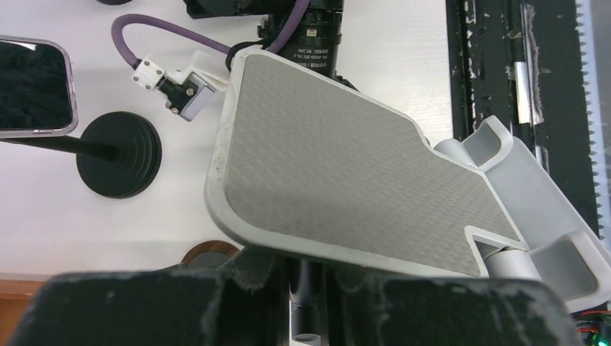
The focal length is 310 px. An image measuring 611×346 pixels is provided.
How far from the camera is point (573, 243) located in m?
0.086

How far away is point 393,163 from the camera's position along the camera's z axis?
87 mm

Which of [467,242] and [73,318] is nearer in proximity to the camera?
[73,318]

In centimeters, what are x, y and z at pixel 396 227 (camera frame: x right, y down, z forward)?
(2.0, 1.2, 7.2)

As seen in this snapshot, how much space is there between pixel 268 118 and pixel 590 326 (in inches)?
15.78

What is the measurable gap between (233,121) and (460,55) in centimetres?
36.3

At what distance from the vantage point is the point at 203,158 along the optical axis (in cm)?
38.5

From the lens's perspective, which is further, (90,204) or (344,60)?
(90,204)

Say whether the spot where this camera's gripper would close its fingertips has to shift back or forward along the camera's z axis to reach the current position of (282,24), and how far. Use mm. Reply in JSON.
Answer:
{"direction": "forward", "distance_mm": 69}

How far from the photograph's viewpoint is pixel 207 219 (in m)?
0.377

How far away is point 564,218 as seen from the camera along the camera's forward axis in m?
0.095

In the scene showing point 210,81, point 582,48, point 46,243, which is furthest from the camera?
point 46,243

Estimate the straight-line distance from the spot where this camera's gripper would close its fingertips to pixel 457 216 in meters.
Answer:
0.077

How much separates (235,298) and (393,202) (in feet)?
0.173

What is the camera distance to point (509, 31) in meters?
0.346

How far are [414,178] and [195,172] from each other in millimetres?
344

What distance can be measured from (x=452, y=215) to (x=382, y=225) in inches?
1.05

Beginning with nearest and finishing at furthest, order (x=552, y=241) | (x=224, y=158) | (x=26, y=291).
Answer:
(x=224, y=158)
(x=552, y=241)
(x=26, y=291)

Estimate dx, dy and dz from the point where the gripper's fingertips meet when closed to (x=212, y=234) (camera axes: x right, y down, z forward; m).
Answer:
(-0.116, 0.055, 0.226)

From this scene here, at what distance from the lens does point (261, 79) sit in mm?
83

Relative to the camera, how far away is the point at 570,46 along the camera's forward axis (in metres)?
0.333

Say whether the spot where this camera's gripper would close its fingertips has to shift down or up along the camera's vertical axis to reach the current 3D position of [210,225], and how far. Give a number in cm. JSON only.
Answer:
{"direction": "down", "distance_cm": 4.4}

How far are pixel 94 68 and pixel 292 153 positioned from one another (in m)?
0.472

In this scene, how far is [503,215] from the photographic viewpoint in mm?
99

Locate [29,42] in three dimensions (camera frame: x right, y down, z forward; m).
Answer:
(-0.211, -0.099, 0.233)

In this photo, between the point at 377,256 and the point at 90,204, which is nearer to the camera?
the point at 377,256

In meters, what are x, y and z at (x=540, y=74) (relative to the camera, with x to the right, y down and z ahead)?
(0.250, -0.108, 0.335)
